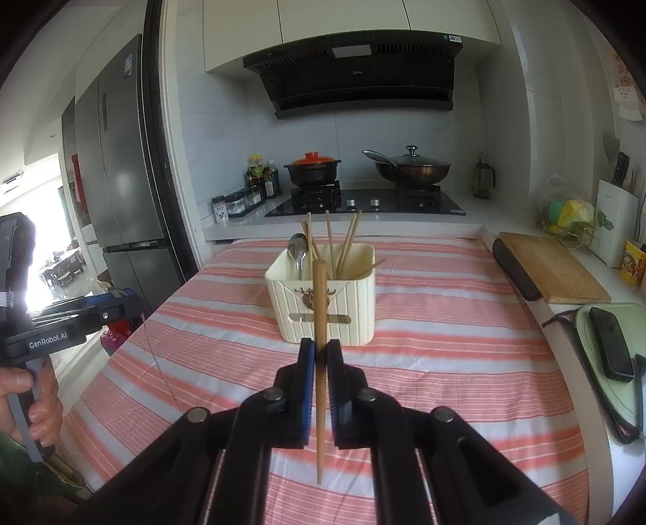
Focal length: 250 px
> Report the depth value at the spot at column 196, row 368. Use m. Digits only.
0.377
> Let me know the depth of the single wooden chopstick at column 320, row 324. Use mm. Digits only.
123
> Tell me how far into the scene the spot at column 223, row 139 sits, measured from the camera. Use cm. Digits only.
98.8
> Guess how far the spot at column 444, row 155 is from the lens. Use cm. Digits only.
104.3
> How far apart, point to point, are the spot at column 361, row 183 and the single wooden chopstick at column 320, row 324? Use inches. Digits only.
50.0
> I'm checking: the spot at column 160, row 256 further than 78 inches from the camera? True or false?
false
